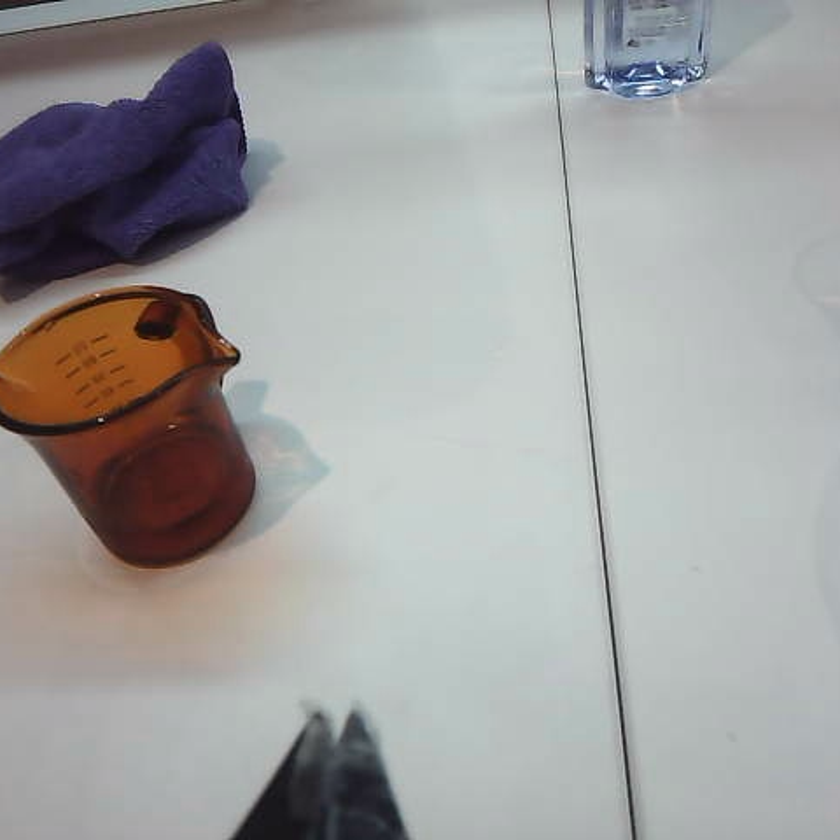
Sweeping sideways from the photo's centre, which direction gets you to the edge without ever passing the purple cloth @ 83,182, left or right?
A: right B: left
A
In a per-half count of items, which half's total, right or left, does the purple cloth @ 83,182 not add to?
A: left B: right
B
